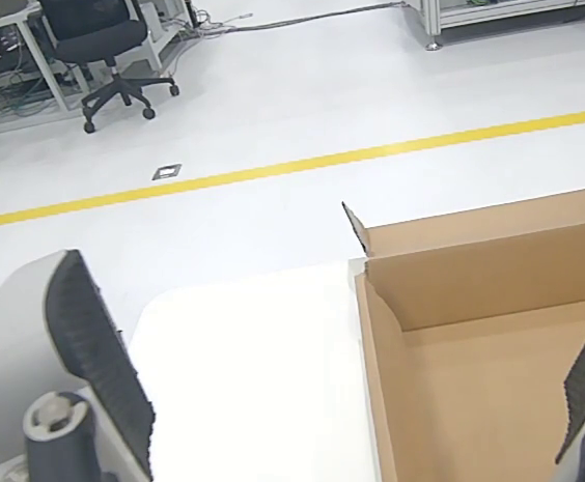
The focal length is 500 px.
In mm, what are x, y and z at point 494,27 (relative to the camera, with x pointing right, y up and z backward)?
(1221, 1299, -2965)

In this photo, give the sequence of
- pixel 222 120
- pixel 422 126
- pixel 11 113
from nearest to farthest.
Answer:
pixel 422 126, pixel 222 120, pixel 11 113

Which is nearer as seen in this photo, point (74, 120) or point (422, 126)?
point (422, 126)

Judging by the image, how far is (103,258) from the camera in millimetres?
1975

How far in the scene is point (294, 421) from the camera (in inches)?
13.98

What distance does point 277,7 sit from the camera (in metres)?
4.268

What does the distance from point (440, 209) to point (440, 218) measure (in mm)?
1167

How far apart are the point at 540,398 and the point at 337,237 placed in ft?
4.667

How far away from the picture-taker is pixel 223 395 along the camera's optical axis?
1.285 ft

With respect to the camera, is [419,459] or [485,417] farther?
[485,417]

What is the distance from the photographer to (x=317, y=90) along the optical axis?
2.791 metres

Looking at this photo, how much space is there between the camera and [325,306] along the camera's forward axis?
1.481 ft

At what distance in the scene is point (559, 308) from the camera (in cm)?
37.4

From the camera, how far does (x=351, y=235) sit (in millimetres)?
1723

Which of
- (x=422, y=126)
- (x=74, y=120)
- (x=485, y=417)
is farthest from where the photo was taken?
(x=74, y=120)

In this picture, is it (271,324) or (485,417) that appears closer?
(485,417)

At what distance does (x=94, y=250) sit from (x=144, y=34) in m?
1.574

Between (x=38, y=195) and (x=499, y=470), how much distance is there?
2.681 meters

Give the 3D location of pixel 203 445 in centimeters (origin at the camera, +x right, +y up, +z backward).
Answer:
(-6.5, -14.9, -35.7)

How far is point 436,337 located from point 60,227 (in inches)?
85.67

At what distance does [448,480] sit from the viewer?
284 mm

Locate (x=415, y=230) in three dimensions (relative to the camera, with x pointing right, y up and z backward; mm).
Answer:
(154, 13, -612)

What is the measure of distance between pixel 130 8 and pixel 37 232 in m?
1.602
